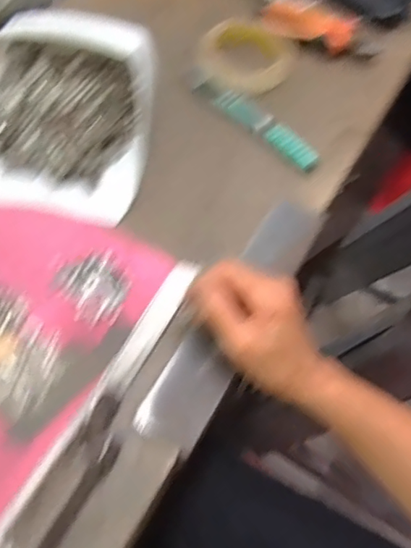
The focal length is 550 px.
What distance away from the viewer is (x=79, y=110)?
49.8 cm

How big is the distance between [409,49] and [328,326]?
72.4 centimetres

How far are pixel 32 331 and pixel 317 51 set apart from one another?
1.393ft

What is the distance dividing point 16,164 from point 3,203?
3.9 cm

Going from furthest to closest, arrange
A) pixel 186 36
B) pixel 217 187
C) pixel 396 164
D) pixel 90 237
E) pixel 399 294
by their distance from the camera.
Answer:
pixel 396 164 → pixel 399 294 → pixel 186 36 → pixel 217 187 → pixel 90 237

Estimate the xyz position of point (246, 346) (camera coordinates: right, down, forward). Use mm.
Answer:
(29, 52, 402)

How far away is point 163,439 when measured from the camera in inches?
16.15

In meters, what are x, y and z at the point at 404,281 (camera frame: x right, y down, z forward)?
(0.375, 0.013, 1.051)

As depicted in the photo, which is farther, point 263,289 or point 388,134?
point 388,134

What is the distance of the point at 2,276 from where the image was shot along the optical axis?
443 millimetres

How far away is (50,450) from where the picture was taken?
0.382 meters

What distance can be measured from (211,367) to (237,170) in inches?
8.02

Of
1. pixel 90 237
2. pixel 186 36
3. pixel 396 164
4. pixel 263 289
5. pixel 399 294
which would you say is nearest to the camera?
pixel 263 289

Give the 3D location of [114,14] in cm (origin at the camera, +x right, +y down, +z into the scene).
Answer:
(-11.0, -31.4, 64.8)

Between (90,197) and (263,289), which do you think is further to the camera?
(90,197)

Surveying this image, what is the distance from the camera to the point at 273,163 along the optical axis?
544 millimetres

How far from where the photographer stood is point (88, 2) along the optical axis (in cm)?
65.3

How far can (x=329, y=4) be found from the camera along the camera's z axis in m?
0.662

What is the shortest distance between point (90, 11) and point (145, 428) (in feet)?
1.653

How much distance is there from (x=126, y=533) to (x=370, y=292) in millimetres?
837

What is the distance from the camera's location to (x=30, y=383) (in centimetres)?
40.9

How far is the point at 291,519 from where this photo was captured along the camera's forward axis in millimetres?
556

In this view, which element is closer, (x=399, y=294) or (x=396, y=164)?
(x=399, y=294)
